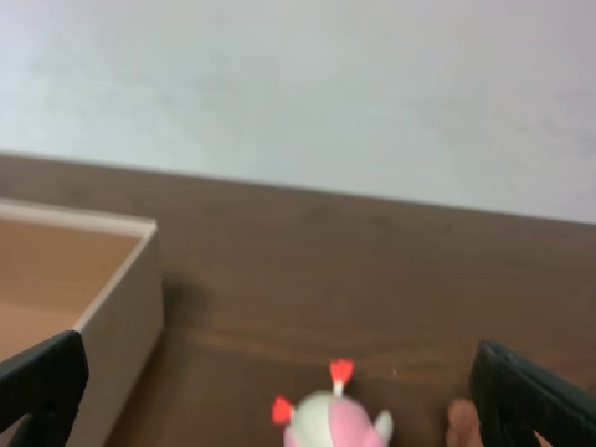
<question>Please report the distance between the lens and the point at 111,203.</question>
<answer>Roughly 20.2 inches.</answer>
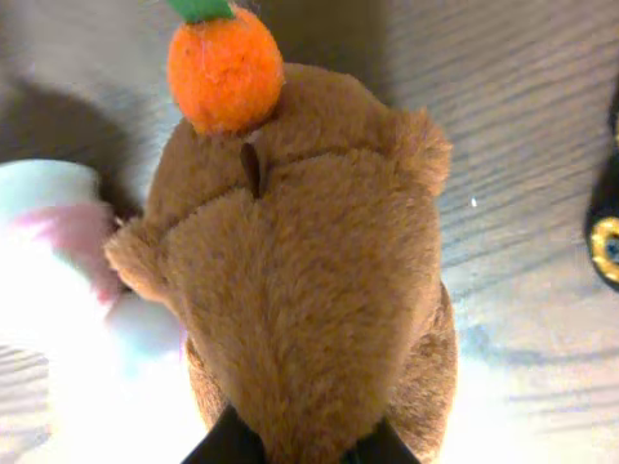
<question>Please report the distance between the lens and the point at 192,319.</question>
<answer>Roughly 3.0 inches.</answer>
